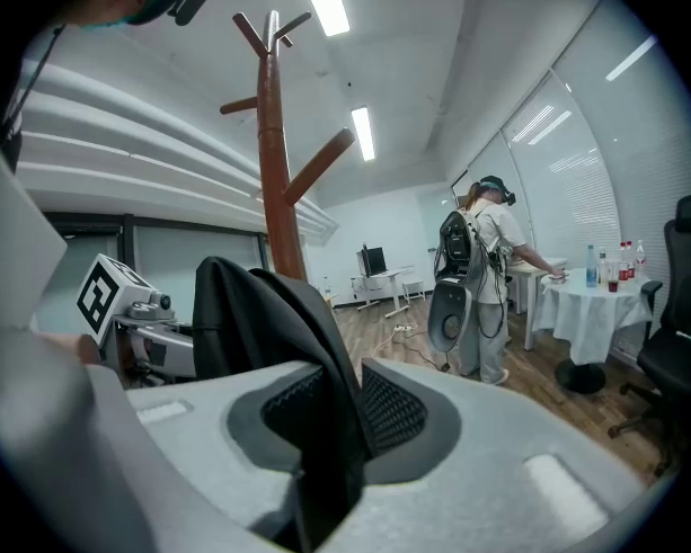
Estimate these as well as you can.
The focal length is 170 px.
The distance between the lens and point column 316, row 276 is 359 centimeters.
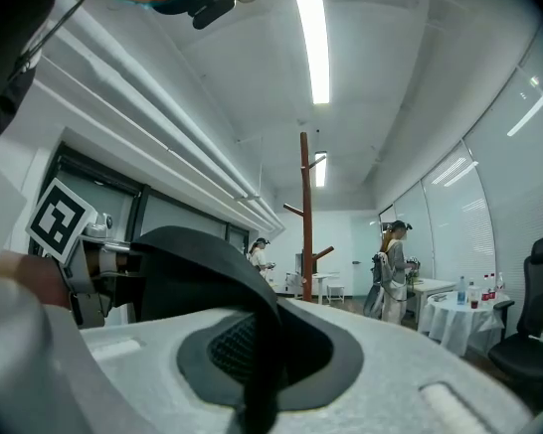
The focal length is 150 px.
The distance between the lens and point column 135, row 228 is 120 centimeters.
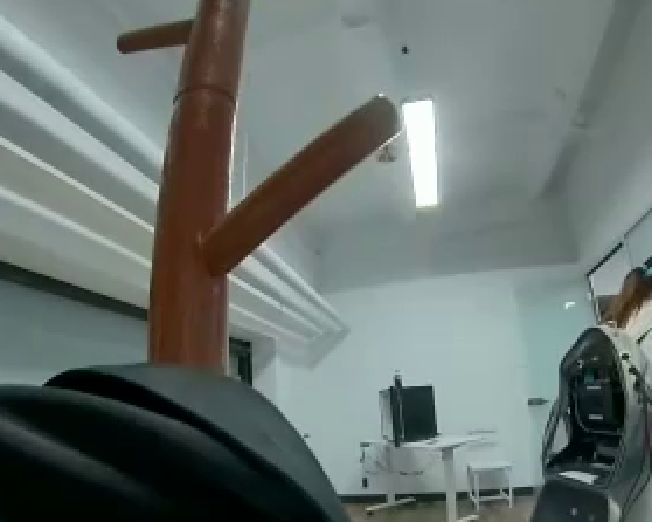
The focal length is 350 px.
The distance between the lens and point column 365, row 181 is 393 centimeters.
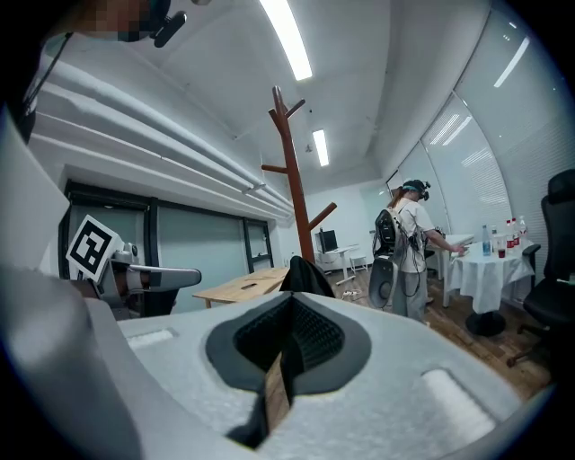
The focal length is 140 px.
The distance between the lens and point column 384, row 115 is 225 centimeters.
